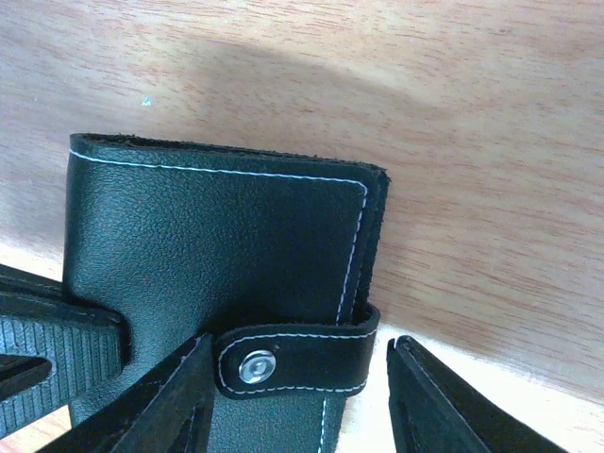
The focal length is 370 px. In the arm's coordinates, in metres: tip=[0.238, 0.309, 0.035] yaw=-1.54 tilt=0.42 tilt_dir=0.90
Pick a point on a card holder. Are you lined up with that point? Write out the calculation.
Card holder: pixel (217, 236)
Where the gripper would land: (301, 355)
Error right in the picture ≈ -0.018 m
Error up in the picture ≈ 0.032 m
Picture right, in the arm's axes = (cos(yaw), sin(yaw)) = (cos(-1.54), sin(-1.54)) = (0.031, -1.000)
Picture up, in the arm's axes = (-sin(yaw), cos(yaw)) = (1.000, 0.031)
Move = error right × picture right + error up × picture up = -0.018 × (0.031, -1.000) + 0.032 × (1.000, 0.031) = (0.031, 0.019) m
Goal = tip + move = (0.238, 0.309) + (0.031, 0.019) = (0.269, 0.328) m
Distance to move = √(0.031² + 0.019²) = 0.036 m
Lined up (within 0.02 m)? 0.036 ≥ 0.02, so no
